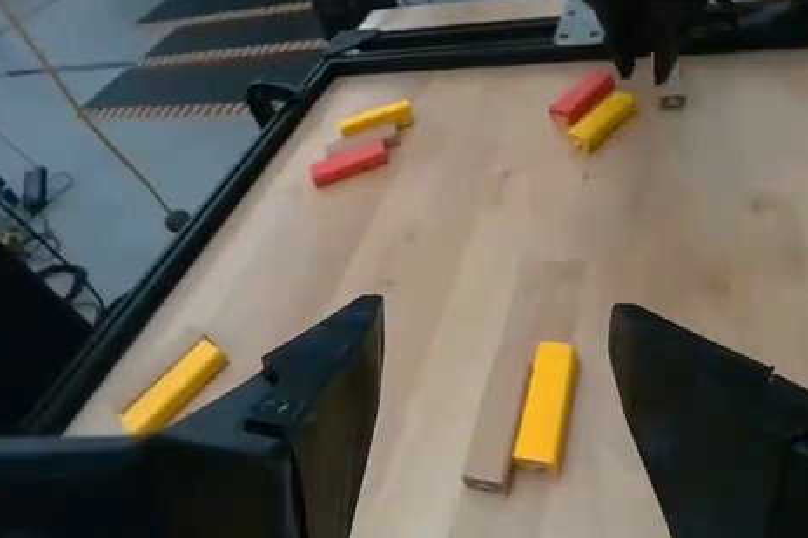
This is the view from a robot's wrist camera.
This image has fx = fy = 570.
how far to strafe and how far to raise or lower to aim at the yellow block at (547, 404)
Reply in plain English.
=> 3.8 cm to the right and 14.6 cm down, then it's aligned.
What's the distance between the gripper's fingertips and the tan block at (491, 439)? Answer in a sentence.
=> It's 22.6 cm.
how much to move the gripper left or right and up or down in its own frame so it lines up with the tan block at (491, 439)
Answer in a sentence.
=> The in-plane displacement from the gripper axis to the tan block at (491, 439) amounts to 0.6 cm to the right and 16.0 cm down.
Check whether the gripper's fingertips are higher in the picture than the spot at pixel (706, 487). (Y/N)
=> Y.
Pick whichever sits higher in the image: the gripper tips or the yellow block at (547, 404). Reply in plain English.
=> In the image, the gripper tips appear higher than the yellow block at (547, 404).
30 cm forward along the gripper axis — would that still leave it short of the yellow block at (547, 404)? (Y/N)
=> N
